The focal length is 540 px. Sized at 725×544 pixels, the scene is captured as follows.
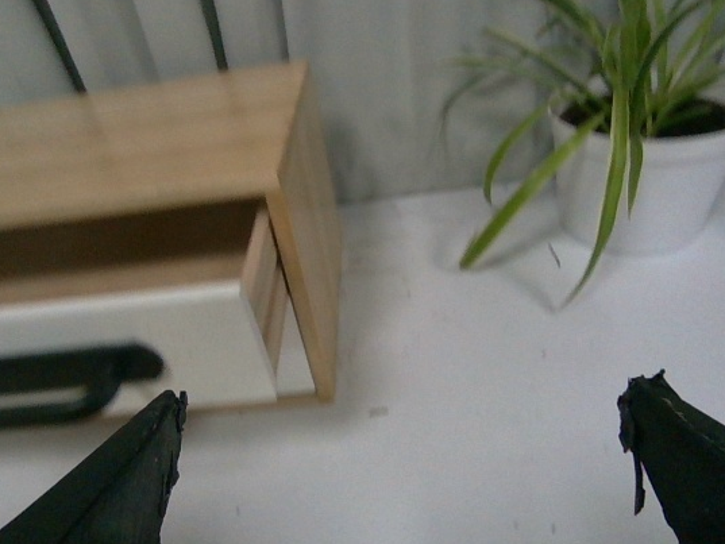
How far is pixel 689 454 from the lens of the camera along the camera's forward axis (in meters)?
0.085

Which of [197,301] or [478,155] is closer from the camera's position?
[197,301]

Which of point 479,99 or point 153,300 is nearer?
point 153,300

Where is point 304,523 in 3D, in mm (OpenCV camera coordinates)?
(-39, 169, 358)

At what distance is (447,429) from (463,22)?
1.324 feet

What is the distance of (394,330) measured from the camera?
497 millimetres

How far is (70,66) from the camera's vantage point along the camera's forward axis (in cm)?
55.3

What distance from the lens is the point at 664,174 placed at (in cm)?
47.1

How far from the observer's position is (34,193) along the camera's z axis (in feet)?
1.107

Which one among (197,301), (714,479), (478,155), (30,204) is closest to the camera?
(714,479)

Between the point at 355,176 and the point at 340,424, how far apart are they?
0.344m

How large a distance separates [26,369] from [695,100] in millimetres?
586

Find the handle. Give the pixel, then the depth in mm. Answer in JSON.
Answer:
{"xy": [19, 384], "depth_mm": 266}

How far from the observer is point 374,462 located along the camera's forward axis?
389 mm

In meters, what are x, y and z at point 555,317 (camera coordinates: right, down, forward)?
(0.171, 0.041, 0.486)

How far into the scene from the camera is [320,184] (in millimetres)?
494

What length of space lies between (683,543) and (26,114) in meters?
0.601

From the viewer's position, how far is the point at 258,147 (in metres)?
0.348
